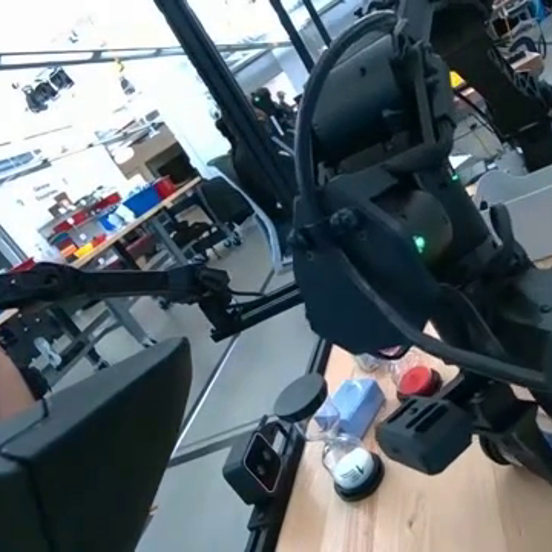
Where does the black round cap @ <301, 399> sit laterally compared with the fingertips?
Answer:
Left 3.1 centimeters.
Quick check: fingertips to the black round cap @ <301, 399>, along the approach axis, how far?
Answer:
22.8 centimeters.
